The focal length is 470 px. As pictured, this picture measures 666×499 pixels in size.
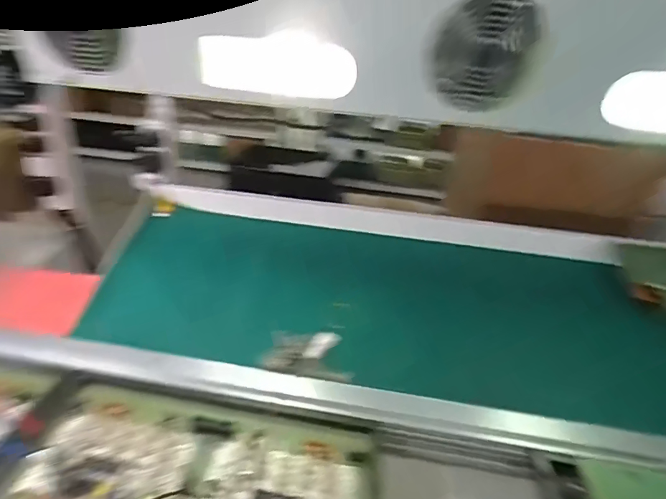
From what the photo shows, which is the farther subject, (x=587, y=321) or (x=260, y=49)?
(x=587, y=321)

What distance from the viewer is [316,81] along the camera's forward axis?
0.565m

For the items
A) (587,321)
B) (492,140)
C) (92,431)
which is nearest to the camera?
(92,431)

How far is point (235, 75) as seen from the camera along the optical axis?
1.893ft

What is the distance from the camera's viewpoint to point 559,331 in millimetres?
941

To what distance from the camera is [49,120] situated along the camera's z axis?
875mm

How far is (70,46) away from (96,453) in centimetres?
47.5

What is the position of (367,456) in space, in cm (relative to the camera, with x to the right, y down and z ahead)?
(3.3, 20.6, 45.4)

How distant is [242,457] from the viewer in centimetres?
42.4

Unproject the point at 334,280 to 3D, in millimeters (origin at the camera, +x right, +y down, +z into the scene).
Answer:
(0, 59, 861)

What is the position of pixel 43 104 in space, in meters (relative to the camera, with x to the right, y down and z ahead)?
(-0.547, -0.273, 0.857)

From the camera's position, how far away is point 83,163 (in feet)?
3.171

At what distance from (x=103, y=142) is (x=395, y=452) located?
2.696ft

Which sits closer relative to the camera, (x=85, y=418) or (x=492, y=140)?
(x=85, y=418)

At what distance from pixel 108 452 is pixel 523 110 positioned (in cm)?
119.2

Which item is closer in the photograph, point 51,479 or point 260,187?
point 51,479

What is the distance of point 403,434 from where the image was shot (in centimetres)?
49.4

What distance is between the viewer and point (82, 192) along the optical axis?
0.982 m

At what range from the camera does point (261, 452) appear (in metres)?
0.433

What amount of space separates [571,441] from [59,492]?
51.2 cm

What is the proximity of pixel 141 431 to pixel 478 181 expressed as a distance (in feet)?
4.304

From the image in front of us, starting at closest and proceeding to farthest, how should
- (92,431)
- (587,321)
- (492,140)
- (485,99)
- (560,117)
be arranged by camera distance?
(92,431) < (485,99) < (587,321) < (560,117) < (492,140)

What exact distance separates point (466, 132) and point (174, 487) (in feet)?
4.238
